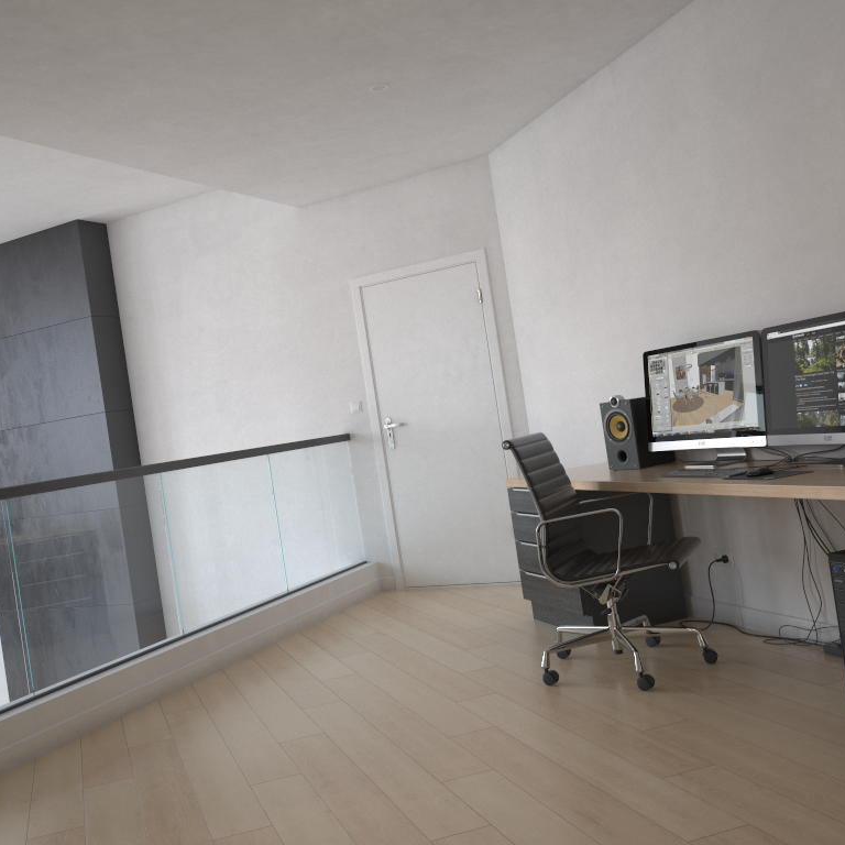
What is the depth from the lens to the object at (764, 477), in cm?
348.3
